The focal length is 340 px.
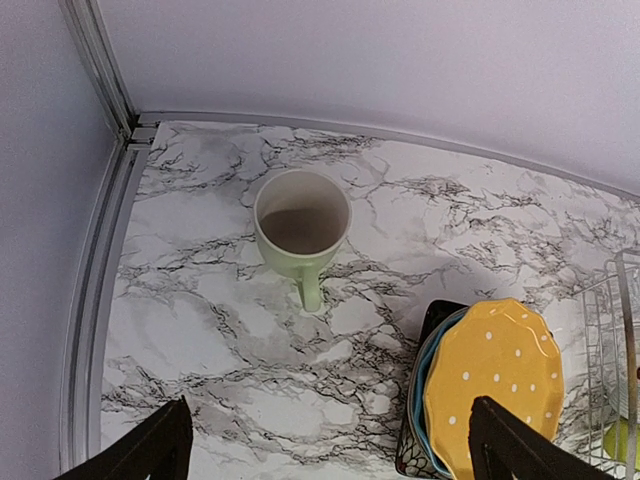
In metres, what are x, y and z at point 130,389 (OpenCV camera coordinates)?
(-0.200, 0.145, 0.285)

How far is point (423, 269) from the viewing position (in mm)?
384

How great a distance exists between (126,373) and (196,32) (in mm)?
380

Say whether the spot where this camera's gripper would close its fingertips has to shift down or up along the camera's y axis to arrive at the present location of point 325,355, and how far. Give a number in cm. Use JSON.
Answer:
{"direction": "down", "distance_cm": 5.7}

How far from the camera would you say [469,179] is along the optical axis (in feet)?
1.469

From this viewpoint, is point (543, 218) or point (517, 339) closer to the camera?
point (517, 339)

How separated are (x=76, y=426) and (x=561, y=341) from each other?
61.3cm

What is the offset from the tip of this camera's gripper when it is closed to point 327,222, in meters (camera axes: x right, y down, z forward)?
(0.000, -0.076, 0.223)

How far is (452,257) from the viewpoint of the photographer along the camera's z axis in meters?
0.397

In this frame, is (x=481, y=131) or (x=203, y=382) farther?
(x=481, y=131)

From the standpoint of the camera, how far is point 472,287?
0.387m

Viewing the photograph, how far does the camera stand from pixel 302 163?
0.410 m

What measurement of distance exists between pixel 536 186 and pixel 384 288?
331 millimetres

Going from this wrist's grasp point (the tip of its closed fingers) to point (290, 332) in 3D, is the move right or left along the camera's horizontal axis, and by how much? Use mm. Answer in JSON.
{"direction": "left", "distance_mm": 37}

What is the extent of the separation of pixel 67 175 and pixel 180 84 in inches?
7.36

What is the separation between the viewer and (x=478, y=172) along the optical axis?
1.498 feet

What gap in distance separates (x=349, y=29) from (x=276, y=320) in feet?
1.060

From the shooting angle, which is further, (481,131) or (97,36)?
(481,131)

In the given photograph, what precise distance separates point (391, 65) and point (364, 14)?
0.261 ft

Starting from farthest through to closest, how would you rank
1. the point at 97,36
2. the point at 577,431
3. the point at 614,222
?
1. the point at 614,222
2. the point at 577,431
3. the point at 97,36

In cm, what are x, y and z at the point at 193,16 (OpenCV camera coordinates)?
(-14.6, -25.3, 29.2)

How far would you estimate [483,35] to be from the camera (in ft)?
1.002

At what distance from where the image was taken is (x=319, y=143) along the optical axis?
0.425m

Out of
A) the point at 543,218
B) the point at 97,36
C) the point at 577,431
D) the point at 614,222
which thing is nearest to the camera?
the point at 97,36

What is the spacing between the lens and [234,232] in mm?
364

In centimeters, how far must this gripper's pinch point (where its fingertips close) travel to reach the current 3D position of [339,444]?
25.3

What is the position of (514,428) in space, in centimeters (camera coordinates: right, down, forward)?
(4.8, 4.6, 6.9)
